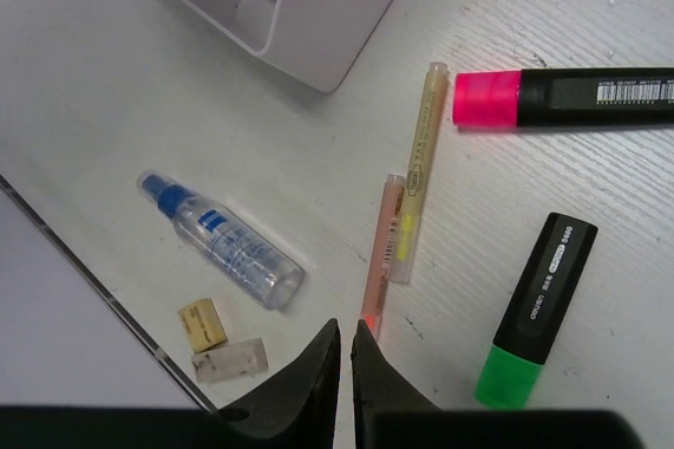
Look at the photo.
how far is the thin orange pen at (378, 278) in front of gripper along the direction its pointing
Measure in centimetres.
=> Estimated 8.7 cm.
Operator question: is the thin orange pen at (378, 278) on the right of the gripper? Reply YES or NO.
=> YES
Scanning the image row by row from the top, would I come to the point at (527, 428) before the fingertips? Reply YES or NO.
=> NO.
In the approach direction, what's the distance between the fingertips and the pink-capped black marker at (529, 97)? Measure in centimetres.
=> 12.4 cm or so.
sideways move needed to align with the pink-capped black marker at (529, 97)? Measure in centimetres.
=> Estimate: 8.3 cm to the right.
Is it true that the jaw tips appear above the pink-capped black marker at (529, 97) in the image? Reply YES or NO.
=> NO.
